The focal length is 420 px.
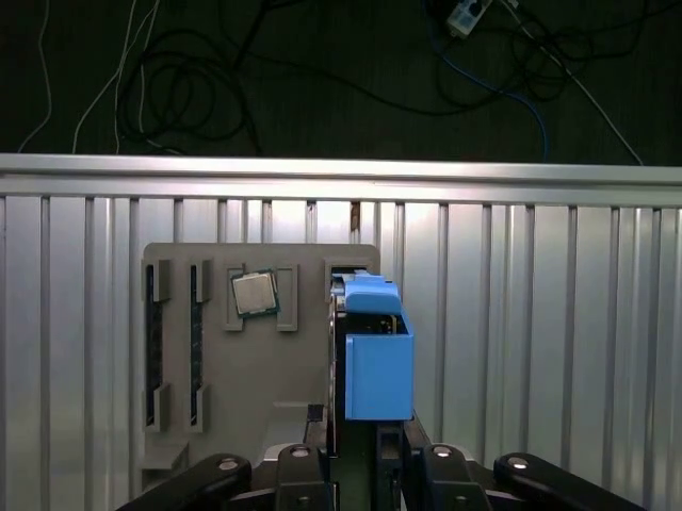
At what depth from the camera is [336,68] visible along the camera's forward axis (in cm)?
122.0

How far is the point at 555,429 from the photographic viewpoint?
1.277 ft

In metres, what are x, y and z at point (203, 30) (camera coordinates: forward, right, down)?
(1.214, -0.401, -0.672)

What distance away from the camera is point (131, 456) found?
1.262 ft

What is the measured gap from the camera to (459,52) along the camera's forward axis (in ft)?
4.017

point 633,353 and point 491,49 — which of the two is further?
point 491,49

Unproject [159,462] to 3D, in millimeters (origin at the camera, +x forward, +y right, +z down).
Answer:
(340, -148, 164)

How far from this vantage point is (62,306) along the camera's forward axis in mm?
379

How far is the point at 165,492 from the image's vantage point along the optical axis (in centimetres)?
9.2

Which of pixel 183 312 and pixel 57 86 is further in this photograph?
pixel 57 86

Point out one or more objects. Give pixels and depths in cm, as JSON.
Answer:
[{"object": "grey fixture tray", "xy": [214, 363], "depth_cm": 37.3}, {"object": "ribbed table", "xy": [533, 320], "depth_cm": 38.8}, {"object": "disk", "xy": [378, 357], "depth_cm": 11.6}]

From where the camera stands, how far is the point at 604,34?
122.4 centimetres

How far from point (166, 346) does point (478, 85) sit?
118.2cm

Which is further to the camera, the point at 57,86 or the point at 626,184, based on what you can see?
the point at 57,86

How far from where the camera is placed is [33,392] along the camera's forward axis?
0.381 metres

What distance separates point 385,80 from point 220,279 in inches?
40.97

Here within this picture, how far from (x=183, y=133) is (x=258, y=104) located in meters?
0.233

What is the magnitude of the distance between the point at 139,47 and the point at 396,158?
818mm
